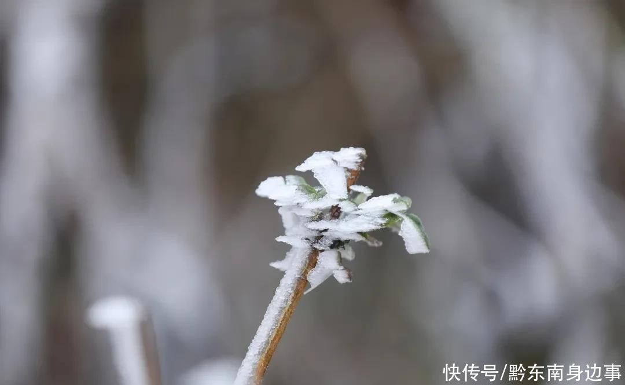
In this picture, how far from the camera is the frosted leaf at 350,224? Use a full sentence.

The estimated depth of the frosted leaf at 350,224 from the camera is 195 mm.

